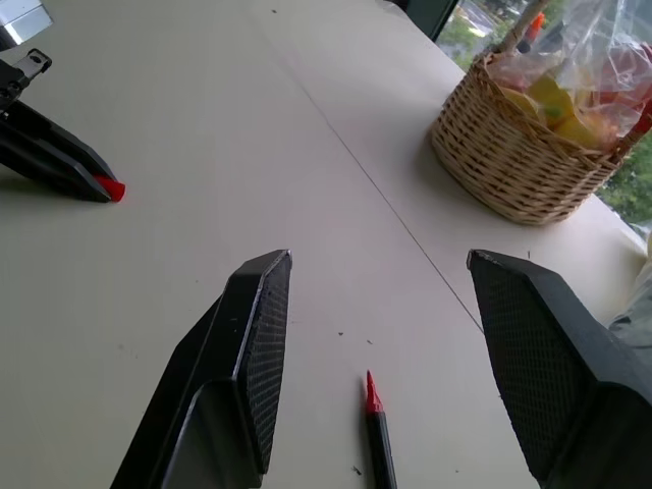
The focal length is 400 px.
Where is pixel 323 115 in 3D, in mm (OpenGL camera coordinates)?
(3, 150, -470)

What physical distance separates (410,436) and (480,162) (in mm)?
299

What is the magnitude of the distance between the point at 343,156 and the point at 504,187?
174mm

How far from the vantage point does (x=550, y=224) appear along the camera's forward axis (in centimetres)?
50.0

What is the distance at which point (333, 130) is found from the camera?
457mm

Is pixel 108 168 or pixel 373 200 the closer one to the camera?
pixel 108 168

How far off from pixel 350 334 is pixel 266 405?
0.715 feet

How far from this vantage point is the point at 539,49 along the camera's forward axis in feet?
1.325

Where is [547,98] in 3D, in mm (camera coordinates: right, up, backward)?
(223, 143, -390)

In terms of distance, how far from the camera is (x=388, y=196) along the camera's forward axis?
1.362ft

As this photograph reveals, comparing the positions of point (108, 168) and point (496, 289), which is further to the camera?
point (108, 168)

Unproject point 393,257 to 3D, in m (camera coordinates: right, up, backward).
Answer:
(0.065, -0.012, -0.357)

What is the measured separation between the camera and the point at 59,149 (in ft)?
0.836

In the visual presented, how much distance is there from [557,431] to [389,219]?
0.334 metres

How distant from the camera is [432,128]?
546 millimetres

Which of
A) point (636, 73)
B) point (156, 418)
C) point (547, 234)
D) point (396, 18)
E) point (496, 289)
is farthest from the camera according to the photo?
point (396, 18)

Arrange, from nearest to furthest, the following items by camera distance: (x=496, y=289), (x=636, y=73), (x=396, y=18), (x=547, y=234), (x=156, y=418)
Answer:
(x=156, y=418) → (x=496, y=289) → (x=636, y=73) → (x=547, y=234) → (x=396, y=18)

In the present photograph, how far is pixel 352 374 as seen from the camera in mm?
263

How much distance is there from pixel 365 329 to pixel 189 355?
23.8cm

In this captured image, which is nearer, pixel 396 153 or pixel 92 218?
pixel 92 218

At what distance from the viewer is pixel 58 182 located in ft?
0.849

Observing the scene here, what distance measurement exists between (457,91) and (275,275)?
1.478ft

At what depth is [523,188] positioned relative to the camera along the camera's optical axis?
418 mm
